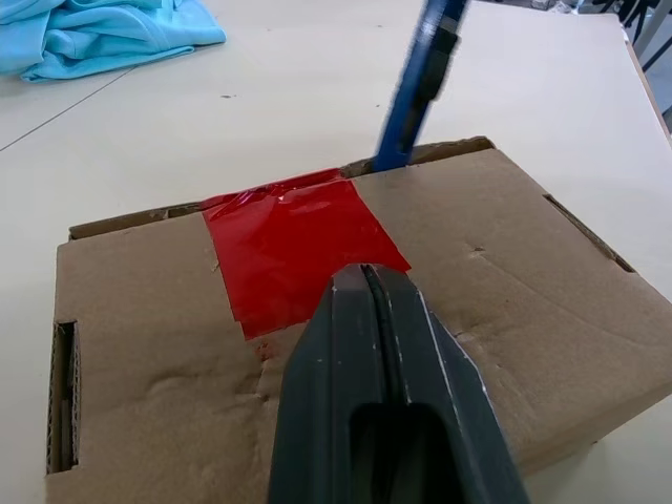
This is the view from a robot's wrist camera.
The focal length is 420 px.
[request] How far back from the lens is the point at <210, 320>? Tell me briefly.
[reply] The camera is 10 cm from the point at <210, 320>.
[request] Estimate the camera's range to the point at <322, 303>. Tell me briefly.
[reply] That's 9 cm.
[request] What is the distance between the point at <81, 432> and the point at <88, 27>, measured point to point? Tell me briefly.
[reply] ~35 cm
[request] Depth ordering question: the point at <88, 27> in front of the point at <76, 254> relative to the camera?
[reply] No
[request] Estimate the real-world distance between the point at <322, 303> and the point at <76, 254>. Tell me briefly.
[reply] roughly 7 cm
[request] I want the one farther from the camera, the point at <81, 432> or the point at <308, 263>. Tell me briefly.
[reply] Looks like the point at <308, 263>.
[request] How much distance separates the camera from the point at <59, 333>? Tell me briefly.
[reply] 10 cm.
